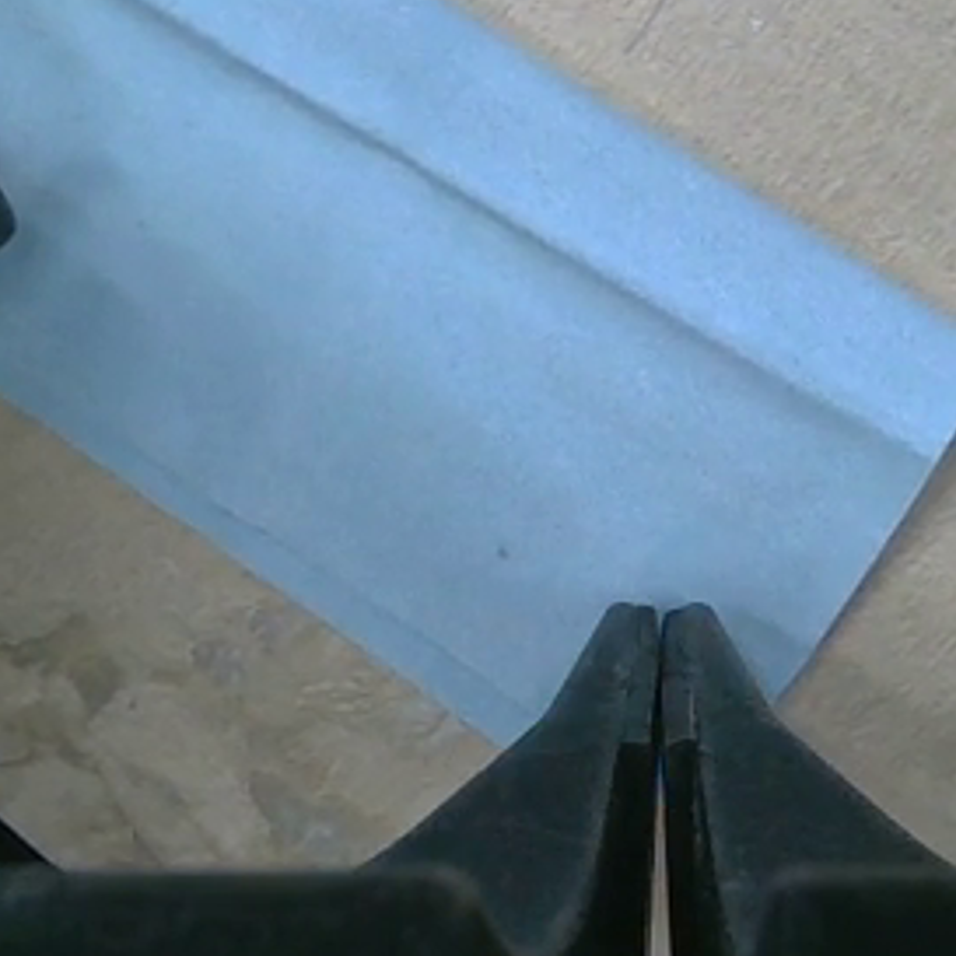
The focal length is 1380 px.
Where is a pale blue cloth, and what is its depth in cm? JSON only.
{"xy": [411, 320], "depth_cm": 15.5}
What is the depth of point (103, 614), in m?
0.170
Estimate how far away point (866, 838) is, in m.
0.085
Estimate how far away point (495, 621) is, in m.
0.159
